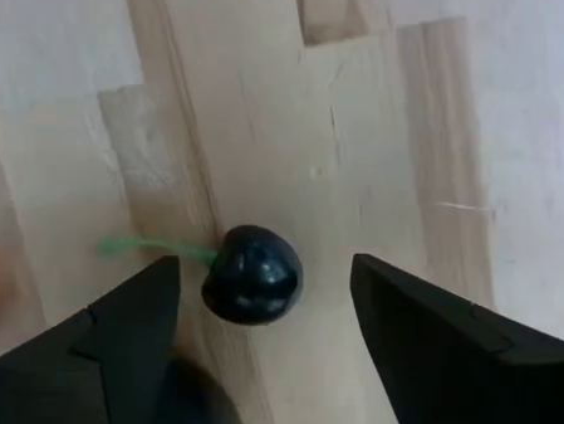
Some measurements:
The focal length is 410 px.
The spot at pixel (x=273, y=73) and the dark cherry-like fruit at (x=253, y=276) are 2.1 inches apart.
The spot at pixel (x=253, y=16) and the spot at pixel (x=197, y=133) are 1.3 inches apart.
The spot at pixel (x=403, y=237) and the spot at pixel (x=465, y=374) are 2.3 inches apart.
The spot at pixel (x=279, y=263) and the spot at pixel (x=534, y=77) are 3.4 inches apart.
